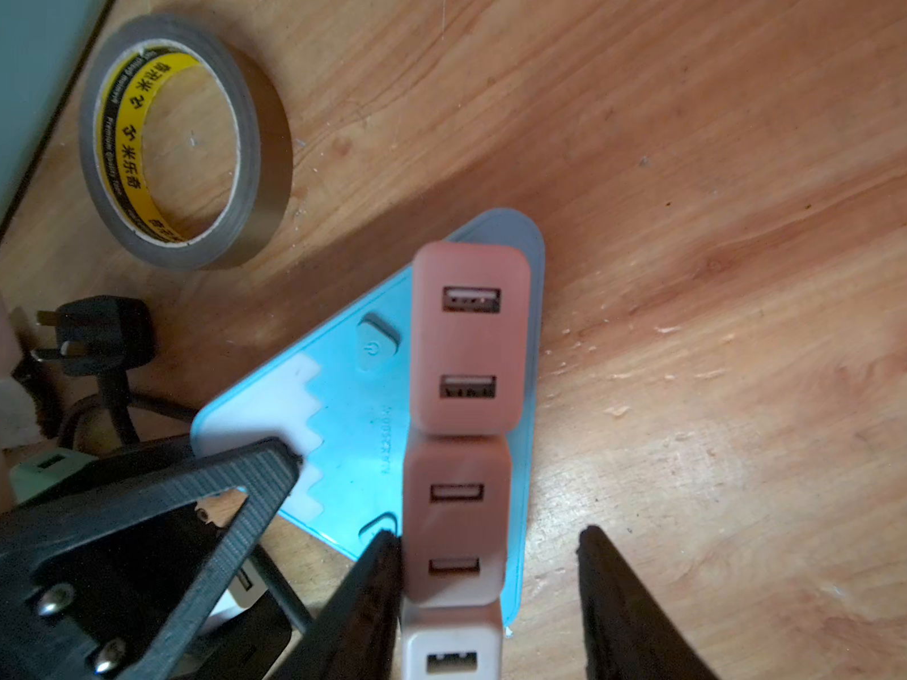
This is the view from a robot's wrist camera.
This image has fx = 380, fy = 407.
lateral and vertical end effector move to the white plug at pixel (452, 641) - 9 mm left and 8 mm down
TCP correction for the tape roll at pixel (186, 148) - 148 mm left and 80 mm up
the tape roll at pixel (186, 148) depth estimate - 184 mm
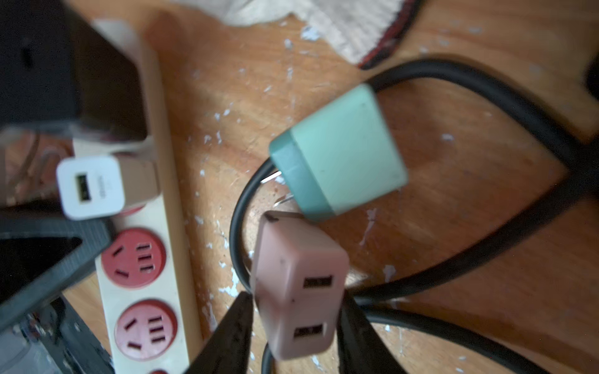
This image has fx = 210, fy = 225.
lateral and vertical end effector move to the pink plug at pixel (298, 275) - 1 mm right and 27 mm up
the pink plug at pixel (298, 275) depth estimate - 75 mm
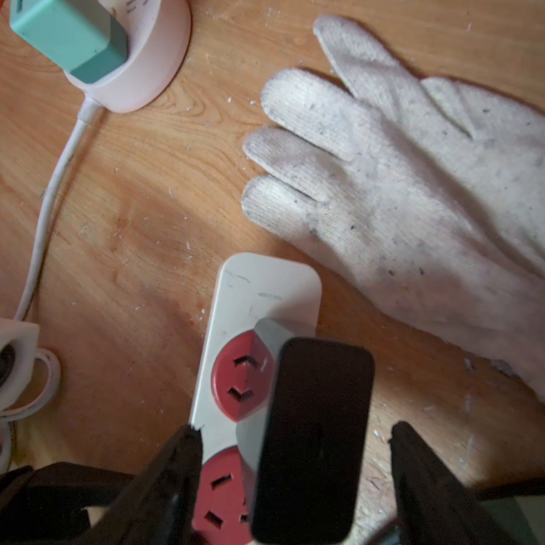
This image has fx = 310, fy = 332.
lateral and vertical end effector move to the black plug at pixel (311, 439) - 4 mm right and 20 mm up
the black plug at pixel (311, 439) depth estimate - 73 mm
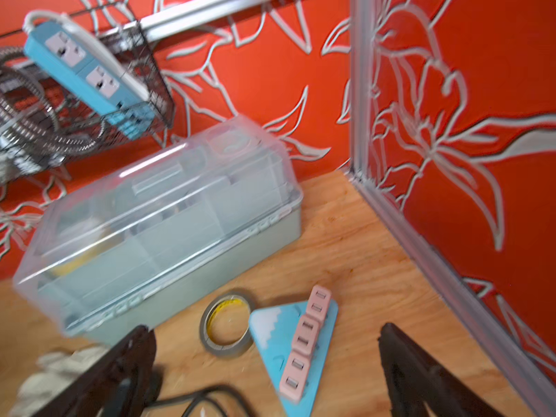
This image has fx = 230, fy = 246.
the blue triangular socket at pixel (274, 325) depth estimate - 336 mm
